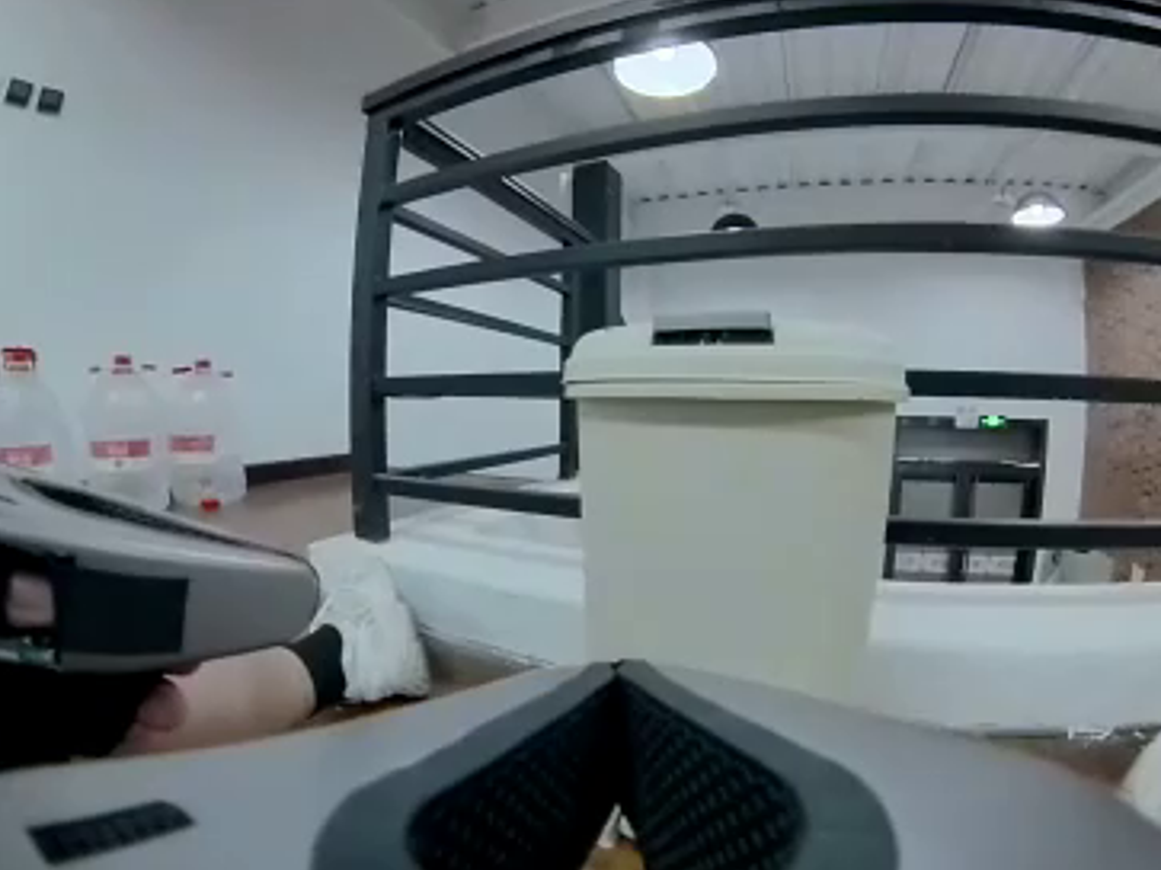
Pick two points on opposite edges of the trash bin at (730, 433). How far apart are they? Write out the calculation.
True size: about 17.8 cm
Opposite edges: (580, 474), (884, 519)
Size in pixels = sqrt((884 - 580)^2 + (519 - 474)^2) = 307 px
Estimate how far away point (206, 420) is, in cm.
146.2
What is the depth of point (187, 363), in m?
1.479
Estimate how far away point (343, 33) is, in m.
1.992
